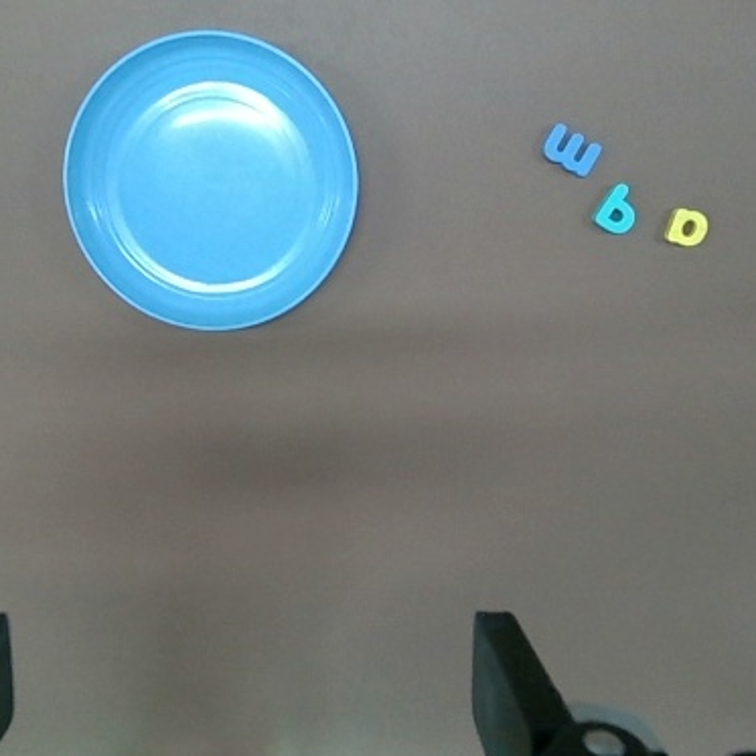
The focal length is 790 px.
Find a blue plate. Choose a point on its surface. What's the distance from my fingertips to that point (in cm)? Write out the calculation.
Where the fingertips would meet: pixel (244, 630), depth ~ 16.4 cm
Blue plate: pixel (209, 177), depth ~ 54.3 cm
Ahead = object depth - fingertip depth = 54.3 - 16.4 = 37.9 cm
Right of the fingertips ~ -4.8 cm
Down from the fingertips ~ -17.0 cm
Distance = sqrt(ahead**2 + right**2 + down**2) = sqrt(37.9**2 + (-4.8)**2 + (-17.0)**2) = 41.8 cm
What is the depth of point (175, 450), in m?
0.594
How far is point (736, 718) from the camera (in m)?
0.635
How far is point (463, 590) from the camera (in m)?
0.614
